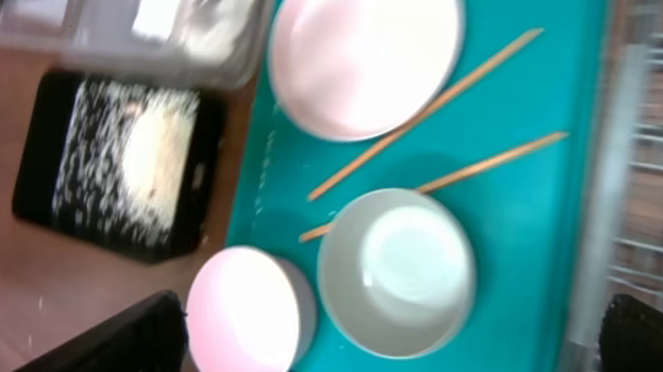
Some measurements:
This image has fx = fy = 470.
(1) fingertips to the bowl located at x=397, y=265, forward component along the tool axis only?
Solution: 23.3cm along the approach axis.
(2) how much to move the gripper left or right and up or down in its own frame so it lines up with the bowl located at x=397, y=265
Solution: Move 0.4cm right and 17.4cm down.
